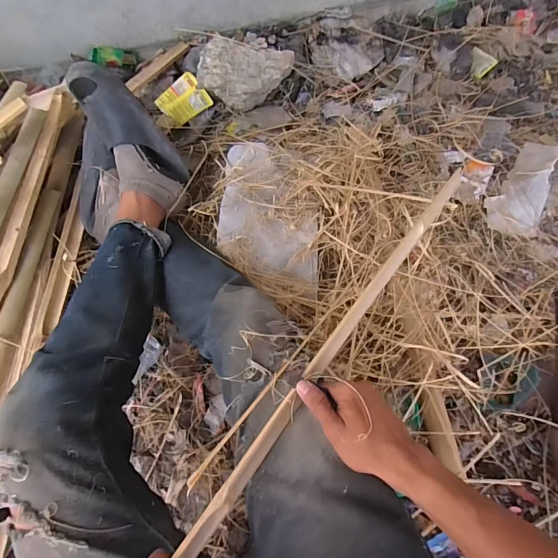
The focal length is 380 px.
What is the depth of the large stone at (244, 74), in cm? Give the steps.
Edges: (199, 55), (290, 73)
True span ≈ 23.7 cm
Span in pixels = √((290 - 199)² + (73 - 55)²) = 93 px
Distance from the camera = focal length · true span / span in pixels = 380 · 23.7 / 93 = 96.8 cm
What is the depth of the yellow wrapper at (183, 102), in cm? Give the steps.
Edges: (159, 109), (195, 77)
True span ≈ 12.7 cm
Span in pixels = √((195 - 159)² + (109 - 77)²) = 48 px
Distance from the camera = focal length · true span / span in pixels = 380 · 12.7 / 48 = 100.5 cm
